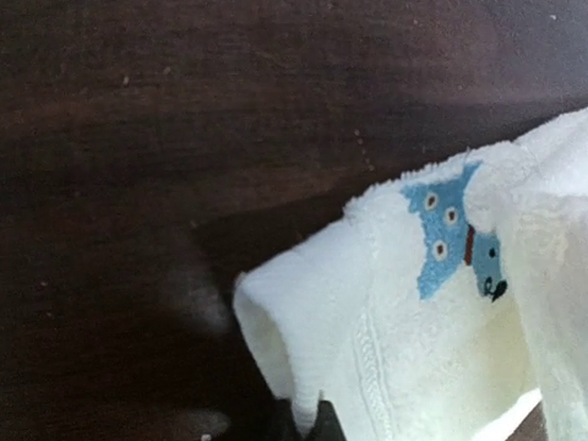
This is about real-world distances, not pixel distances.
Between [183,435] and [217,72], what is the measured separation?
81 millimetres

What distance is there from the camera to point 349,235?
0.303 feet

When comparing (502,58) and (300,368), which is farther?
(502,58)

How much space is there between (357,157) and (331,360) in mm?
47

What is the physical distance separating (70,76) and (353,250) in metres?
0.07

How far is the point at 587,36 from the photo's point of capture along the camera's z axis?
0.507 ft

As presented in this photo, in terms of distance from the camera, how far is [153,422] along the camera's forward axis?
8.1 cm

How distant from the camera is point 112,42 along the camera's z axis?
2.67 inches

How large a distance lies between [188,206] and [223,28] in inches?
1.46

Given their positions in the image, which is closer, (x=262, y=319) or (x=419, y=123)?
(x=262, y=319)

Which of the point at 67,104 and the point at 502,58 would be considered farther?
the point at 502,58

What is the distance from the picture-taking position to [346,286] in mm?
86

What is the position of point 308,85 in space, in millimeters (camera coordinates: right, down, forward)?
(3, -30, 88)

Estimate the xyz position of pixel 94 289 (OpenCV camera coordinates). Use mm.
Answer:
(-39, 14, 73)

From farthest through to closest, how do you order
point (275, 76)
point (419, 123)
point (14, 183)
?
point (419, 123) > point (275, 76) > point (14, 183)

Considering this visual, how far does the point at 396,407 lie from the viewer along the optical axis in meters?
0.10

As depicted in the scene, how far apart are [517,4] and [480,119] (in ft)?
0.18

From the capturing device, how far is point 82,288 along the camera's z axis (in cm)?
7.2

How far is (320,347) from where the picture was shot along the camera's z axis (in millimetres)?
81

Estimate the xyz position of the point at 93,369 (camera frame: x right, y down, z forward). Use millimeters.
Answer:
(-41, 31, 74)

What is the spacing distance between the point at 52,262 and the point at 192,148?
0.04 m

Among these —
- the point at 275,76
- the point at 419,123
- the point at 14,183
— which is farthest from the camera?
the point at 419,123

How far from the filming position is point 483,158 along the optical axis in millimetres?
114
